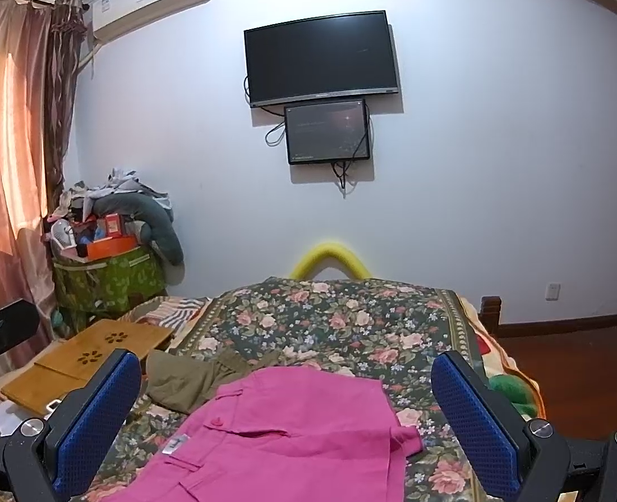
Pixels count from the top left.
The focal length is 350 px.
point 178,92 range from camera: 6ft
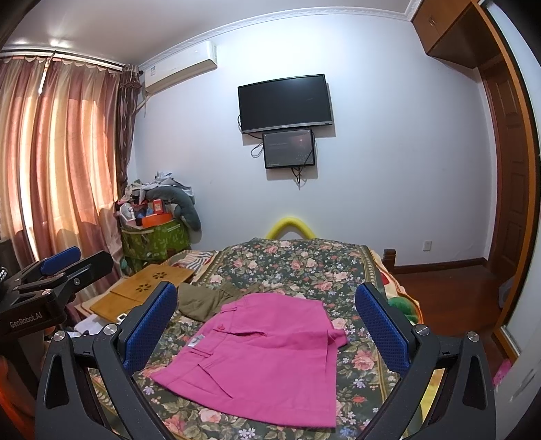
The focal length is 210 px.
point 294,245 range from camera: 3ft
